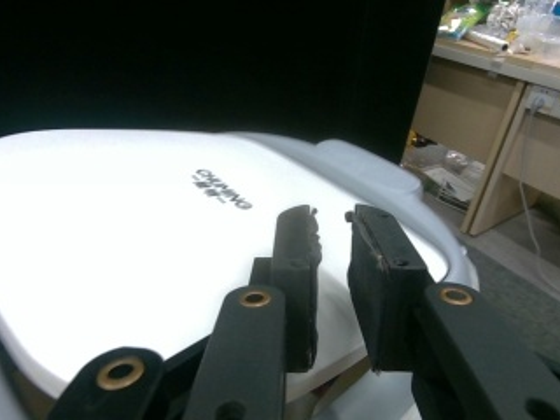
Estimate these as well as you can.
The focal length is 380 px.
Quick sanity check: the point at column 538, row 25 more than 0.91m out from the camera?
Yes
Say which is more distant from the camera: the point at column 252, row 333 or the point at column 441, row 200.
The point at column 441, row 200
how far away is the point at column 252, row 319 from the camera in this shot
0.07m
what depth is the point at column 480, row 198 at
1.50m
